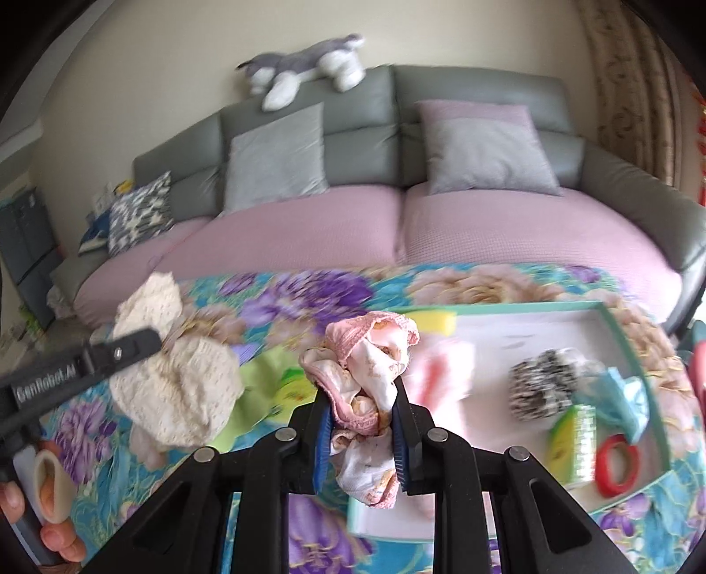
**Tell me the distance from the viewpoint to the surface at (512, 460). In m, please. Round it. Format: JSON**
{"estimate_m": 0.06}

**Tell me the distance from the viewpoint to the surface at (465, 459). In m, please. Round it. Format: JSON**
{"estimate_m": 0.06}

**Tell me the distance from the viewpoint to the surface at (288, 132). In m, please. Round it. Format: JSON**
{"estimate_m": 0.77}

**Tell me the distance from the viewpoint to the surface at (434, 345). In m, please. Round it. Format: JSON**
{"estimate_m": 0.17}

